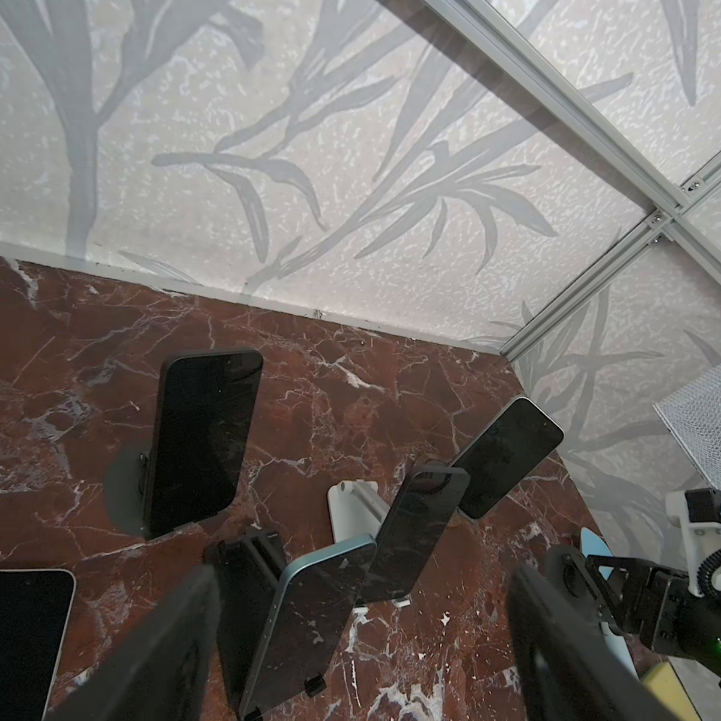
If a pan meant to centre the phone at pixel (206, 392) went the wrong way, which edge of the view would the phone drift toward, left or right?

left

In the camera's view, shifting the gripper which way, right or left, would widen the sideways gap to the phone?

right

